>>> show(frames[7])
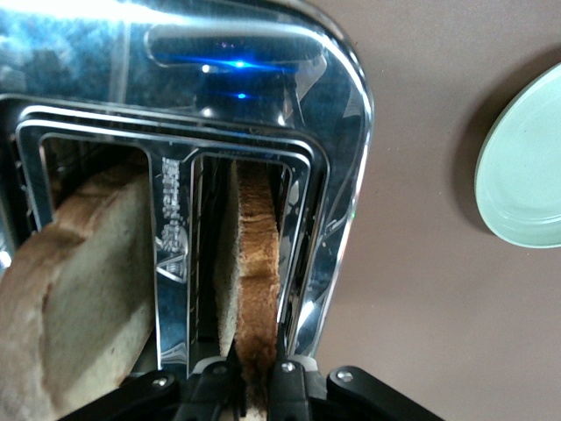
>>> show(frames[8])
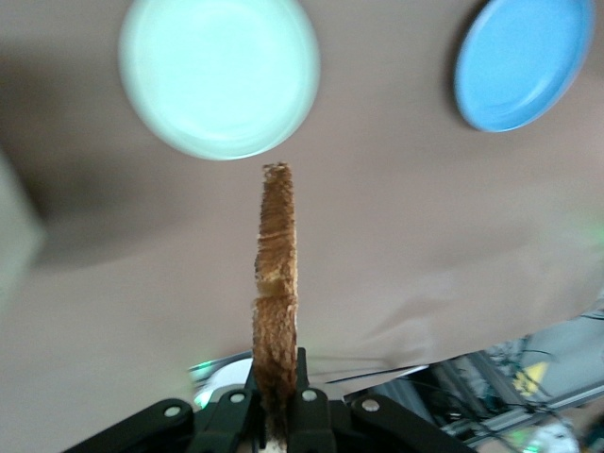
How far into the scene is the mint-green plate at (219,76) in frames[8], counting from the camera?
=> 41 cm.
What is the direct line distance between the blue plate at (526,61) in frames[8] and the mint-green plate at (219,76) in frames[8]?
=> It's about 42 cm.
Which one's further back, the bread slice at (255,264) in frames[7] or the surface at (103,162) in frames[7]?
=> Looks like the surface at (103,162) in frames[7].
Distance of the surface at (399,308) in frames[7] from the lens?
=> Maybe 42 cm.
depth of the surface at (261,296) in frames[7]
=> 12 cm or so.
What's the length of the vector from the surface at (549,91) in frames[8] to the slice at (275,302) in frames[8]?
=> Around 60 cm, point to point.
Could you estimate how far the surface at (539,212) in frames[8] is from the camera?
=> The surface at (539,212) in frames[8] sits about 71 cm away.
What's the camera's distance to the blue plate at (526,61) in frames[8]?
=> Around 51 cm.
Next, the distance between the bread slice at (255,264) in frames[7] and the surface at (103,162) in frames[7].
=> 9 cm or so.
